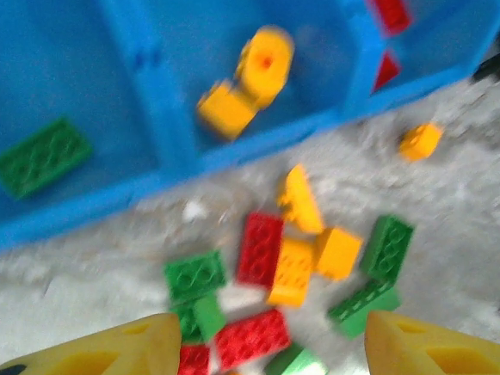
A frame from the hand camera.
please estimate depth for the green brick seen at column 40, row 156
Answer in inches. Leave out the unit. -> 10
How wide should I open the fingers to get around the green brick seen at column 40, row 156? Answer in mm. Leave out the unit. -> 36
